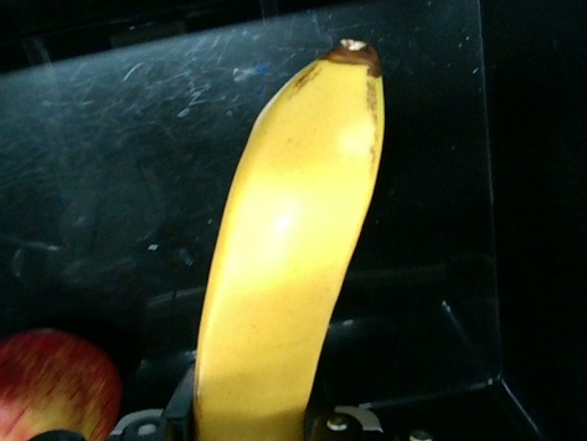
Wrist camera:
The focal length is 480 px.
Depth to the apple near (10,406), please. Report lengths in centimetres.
19.0 centimetres.
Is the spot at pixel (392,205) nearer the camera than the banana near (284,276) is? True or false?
False.
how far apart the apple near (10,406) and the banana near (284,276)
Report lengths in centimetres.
14.4 centimetres.
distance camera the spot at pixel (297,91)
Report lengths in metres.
0.116 metres.
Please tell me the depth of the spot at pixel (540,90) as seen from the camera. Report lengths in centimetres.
17.4 centimetres.
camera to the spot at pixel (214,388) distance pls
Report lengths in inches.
5.0 inches.
